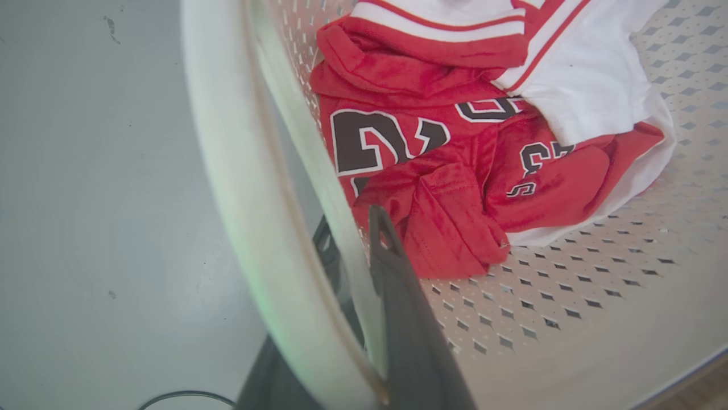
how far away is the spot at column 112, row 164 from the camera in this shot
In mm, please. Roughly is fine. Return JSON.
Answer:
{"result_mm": 415}
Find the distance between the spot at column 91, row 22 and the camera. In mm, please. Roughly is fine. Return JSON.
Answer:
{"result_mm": 381}
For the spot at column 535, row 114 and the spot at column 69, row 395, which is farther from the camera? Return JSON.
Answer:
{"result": "spot at column 69, row 395"}
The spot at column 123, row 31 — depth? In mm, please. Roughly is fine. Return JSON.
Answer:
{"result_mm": 393}
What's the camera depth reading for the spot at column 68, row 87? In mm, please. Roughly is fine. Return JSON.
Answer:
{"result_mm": 385}
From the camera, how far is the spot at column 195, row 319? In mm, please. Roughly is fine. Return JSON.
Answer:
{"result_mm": 439}
